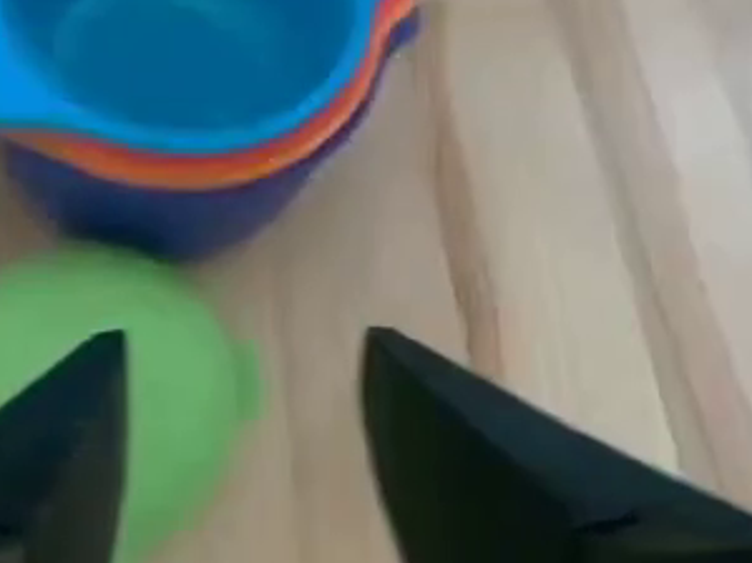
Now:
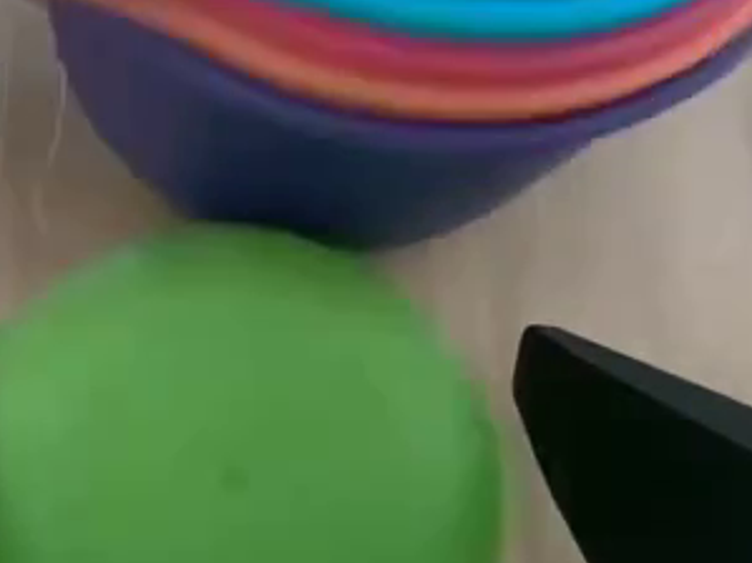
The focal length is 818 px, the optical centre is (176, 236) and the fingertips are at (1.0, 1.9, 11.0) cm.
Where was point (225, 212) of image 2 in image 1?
[94, 234]
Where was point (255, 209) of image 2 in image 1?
[112, 233]
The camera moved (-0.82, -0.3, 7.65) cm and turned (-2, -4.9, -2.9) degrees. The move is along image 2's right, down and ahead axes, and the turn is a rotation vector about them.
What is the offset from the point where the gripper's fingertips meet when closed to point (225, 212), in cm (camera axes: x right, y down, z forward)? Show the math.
Match in image 1: (94, 234)
Lens distortion: small
Without the rotation = (94, 234) rotated by (2, 4.9, 2.9) degrees = (165, 203)
Disparity in x = 165 − 225 = -60 px
Pixels from centre = 165 − 176 = -11 px
Depth = (focal length × move right − pixels from centre × move ahead) ÷ disparity = (818 × (-0.82) − (-11) × 7.65) ÷ (-60) = (-670.76 − (-84.15)) ÷ (-60) = -586.61 ÷ (-60) = 9.8 cm
Right of the camera = (x − centre x) × depth ÷ focal length = (225 − 176) × 9.8 ÷ 818 = 0.6 cm
Down from the camera = (y − centre y) × depth ÷ focal length = (212 − 236) × 9.8 ÷ 818 = -0.3 cm
From the fingertips = (right, down, depth) − fingertips = (0.6, -0.3, 9.8) − (1.0, 1.9, 11.0) = (-0.4, -2.2, -1.2) cm
Between the fingers? no
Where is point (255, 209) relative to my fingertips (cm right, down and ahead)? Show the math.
Match in image 1: (112, 233)
Lens distortion: small
Without the rotation = (112, 233) rotated by (2, 4.9, 2.9) degrees = (183, 203)
Disparity in x = 183 − 255 = -72 px
Pixels from centre = 183 − 176 = 7 px
Depth = (focal length × move right − pixels from centre × move ahead) ÷ disparity = (818 × (-0.82) − 7 × 7.65) ÷ (-72) = (-670.76 − 53.55) ÷ (-72) = -724.31 ÷ (-72) = 10.1 cm
Right of the camera = (x − centre x) × depth ÷ focal length = (255 − 176) × 10.1 ÷ 818 = 1.0 cm
Down from the camera = (y − centre y) × depth ÷ focal length = (209 − 236) × 10.1 ÷ 818 = -0.3 cm
From the fingertips = (right, down, depth) − fingertips = (1.0, -0.3, 10.1) − (1.0, 1.9, 11.0) = (0.0, -2.2, -0.9) cm
Between the fingers? no
